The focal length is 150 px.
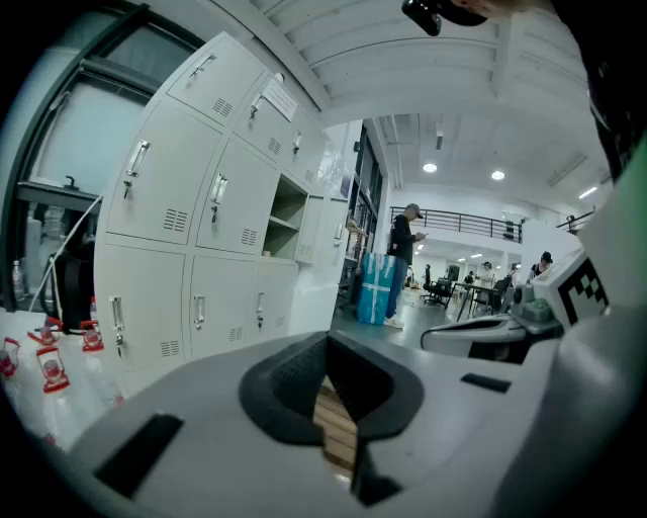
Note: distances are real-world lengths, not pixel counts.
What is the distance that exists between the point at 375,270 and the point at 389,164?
492.9 centimetres

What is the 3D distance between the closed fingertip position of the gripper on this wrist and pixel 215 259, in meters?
0.561

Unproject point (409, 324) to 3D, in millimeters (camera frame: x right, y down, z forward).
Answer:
(1263, 972, 1968)

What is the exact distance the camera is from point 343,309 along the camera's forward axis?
2124 mm

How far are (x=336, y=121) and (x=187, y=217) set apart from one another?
5.724 ft

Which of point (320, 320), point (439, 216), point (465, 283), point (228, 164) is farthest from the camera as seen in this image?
point (439, 216)

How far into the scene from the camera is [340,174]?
126.3 centimetres

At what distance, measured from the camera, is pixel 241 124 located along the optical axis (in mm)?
442

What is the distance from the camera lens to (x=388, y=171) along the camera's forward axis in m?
4.873

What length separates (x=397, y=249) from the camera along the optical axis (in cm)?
184.4

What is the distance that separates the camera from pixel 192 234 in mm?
408

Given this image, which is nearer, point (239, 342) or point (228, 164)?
point (228, 164)

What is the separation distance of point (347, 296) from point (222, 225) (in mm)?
1834

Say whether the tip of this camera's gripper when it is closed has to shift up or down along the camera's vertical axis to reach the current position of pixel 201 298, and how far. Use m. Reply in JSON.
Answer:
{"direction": "down", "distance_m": 0.095}

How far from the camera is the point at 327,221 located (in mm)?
880

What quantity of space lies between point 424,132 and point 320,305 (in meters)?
5.559

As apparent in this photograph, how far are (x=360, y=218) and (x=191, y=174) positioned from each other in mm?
3576

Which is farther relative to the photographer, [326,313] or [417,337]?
[417,337]

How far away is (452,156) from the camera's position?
11.921 ft

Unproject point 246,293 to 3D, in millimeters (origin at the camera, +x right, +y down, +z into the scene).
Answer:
(-347, 160, 631)

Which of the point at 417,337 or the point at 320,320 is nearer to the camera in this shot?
the point at 320,320

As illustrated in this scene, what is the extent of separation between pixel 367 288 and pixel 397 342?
704 mm

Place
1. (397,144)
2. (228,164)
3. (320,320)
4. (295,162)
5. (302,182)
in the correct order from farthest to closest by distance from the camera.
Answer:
(397,144) → (320,320) → (302,182) → (295,162) → (228,164)

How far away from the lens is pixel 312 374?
0.283 ft

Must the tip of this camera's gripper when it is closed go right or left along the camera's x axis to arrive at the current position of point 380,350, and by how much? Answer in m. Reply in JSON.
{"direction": "right", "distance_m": 0.025}

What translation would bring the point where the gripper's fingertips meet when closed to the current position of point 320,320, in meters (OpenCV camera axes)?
(-0.031, 0.442, 1.057)

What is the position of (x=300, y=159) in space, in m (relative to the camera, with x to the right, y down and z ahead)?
(-0.130, -0.557, 0.767)
